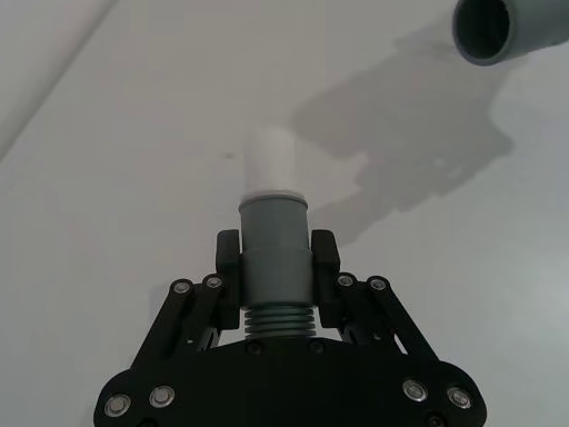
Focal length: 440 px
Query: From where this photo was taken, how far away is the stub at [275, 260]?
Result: 145 mm
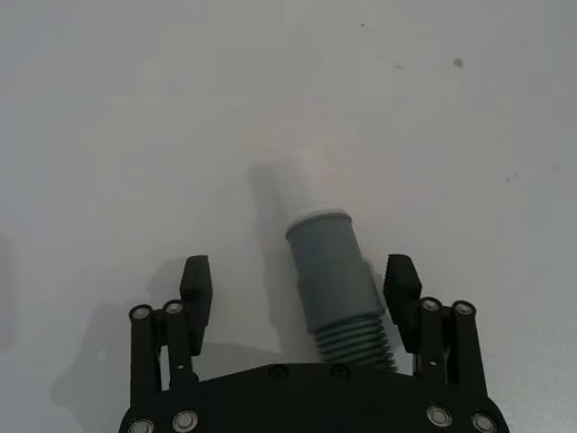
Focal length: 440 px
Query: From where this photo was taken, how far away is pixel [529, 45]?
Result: 229 mm
